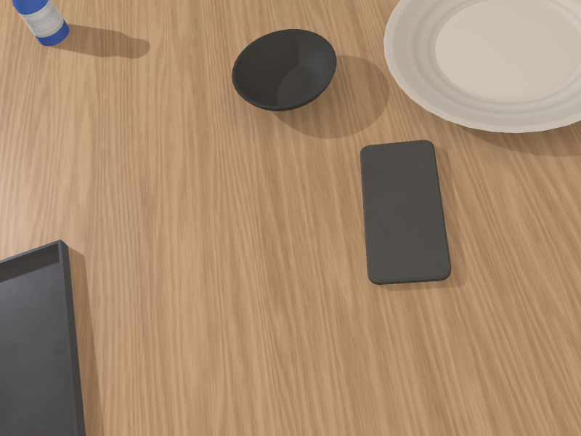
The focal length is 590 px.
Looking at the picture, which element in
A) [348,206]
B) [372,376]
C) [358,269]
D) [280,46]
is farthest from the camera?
[280,46]

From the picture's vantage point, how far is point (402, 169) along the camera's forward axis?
1.870 ft

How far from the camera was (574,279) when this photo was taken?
1.625ft

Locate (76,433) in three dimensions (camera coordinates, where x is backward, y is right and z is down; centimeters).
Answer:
(-49.0, -17.6, 17.8)

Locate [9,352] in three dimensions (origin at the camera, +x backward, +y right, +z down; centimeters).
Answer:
(-55.3, -26.1, 12.5)

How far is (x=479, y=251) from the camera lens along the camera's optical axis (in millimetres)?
523

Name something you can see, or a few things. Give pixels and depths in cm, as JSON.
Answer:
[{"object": "bowl", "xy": [284, 70], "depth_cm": 67.0}, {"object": "phone", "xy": [403, 214], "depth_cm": 54.6}]

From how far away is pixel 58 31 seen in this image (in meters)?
0.762

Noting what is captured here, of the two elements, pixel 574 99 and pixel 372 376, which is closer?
pixel 372 376

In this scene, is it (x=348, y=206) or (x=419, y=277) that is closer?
(x=419, y=277)

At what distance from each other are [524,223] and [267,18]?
0.394m

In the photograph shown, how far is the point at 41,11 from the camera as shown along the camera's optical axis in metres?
0.730

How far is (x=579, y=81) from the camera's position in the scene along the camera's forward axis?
58.6 centimetres

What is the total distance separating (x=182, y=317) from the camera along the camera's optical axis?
542 millimetres

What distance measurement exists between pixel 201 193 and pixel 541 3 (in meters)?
0.423

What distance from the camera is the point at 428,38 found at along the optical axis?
65.1cm

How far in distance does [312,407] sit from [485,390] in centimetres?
13.7

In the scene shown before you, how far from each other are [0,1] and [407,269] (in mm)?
702
